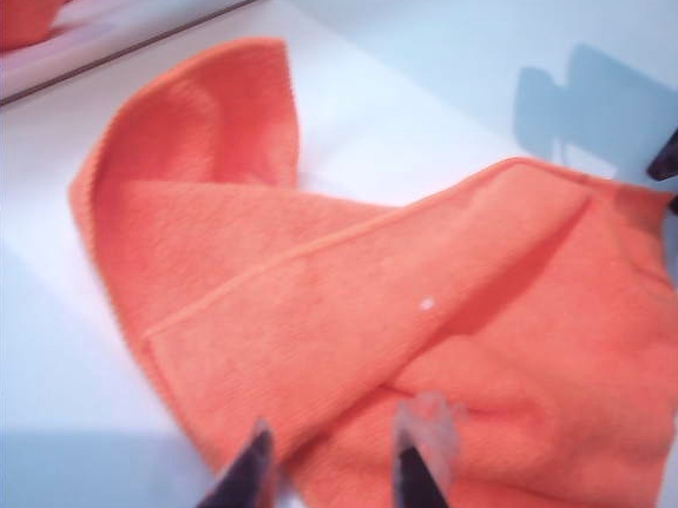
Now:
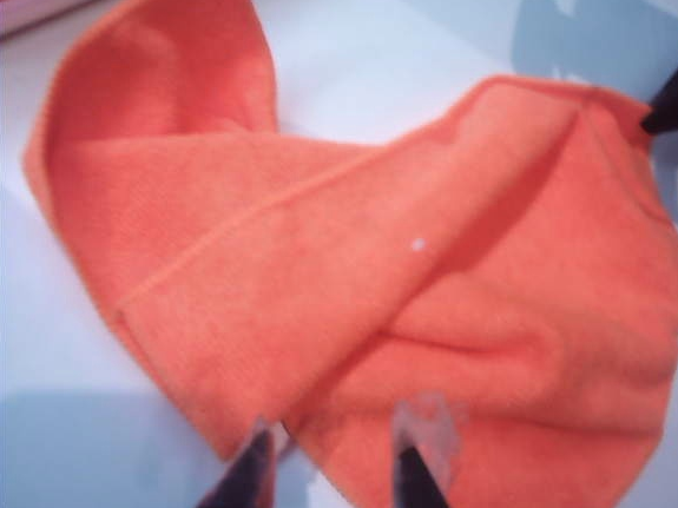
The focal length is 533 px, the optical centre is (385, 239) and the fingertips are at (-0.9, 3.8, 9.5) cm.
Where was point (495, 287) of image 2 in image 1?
[498, 352]
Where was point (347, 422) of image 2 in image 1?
[345, 474]
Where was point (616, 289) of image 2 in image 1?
[616, 365]
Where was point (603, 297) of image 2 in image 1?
[603, 372]
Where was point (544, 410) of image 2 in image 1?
[537, 479]
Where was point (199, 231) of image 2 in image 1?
[226, 273]
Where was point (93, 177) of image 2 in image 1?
[133, 214]
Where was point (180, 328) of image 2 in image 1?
[201, 361]
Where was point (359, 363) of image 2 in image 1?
[360, 416]
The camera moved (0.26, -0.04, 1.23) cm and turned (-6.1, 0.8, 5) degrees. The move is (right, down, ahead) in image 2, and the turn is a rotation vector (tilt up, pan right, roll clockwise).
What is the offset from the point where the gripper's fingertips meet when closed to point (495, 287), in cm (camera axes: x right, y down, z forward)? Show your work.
Same point in image 1: (498, 352)
Lens distortion: small
Corrected for the turn = (498, 352) rotated by (6.1, -0.8, -5) degrees = (495, 284)
Disparity in y = 284 - 287 = -3 px, too small to triangulate
Depth ≈ 22.0 cm
Right of the camera = (x - centre x) × depth / focal length = (495 - 385) × 22.0 / 533 = 4.5 cm
Down from the camera = (y - centre y) × depth / focal length = (287 - 239) × 22.0 / 533 = 2.0 cm
From the fingertips = (right, down, depth) - fingertips = (4.5, 2.0, 22.0) - (-0.9, 3.8, 9.5) = (5.4, -1.8, 12.5) cm
Is that point where the fingertips would close? no
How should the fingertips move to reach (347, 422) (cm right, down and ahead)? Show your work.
Same point in image 1: (345, 474)
Lens distortion: small
Corrected for the turn = (345, 474) rotated by (6.1, -0.8, -5) degrees = (357, 412)
Disparity in x = 357 - 347 = 10 px
Pixels from centre = 357 - 385 = -28 px
Depth = (focal length × move right - pixels from centre × move ahead) / disparity = (533 × 0.26 - (-28) × 1.23) / 10 = (138.58 - (-34.44)) / 10 = 173.02 / 10 = 17.3 cm
Right of the camera = (x - centre x) × depth / focal length = (347 - 385) × 17.3 / 533 = -1.2 cm
Down from the camera = (y - centre y) × depth / focal length = (422 - 239) × 17.3 / 533 = 5.9 cm
From the fingertips = (right, down, depth) - fingertips = (-1.2, 5.9, 17.3) - (-0.9, 3.8, 9.5) = (-0.3, 2.1, 7.8) cm
Is that point where the fingertips would close? no
